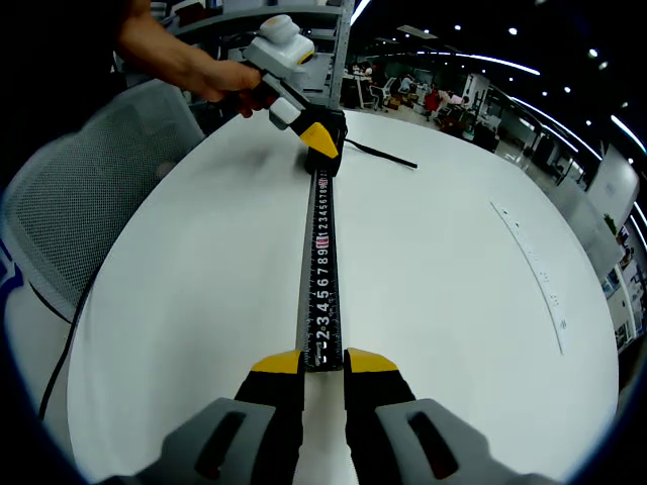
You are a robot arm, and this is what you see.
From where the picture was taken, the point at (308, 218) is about 8.4 inches away.
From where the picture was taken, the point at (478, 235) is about 9.4 inches away.
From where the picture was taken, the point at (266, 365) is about 3.2 inches away.
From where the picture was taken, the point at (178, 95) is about 10.8 inches away.
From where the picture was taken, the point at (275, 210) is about 8.8 inches away.
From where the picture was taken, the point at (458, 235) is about 9.1 inches away.
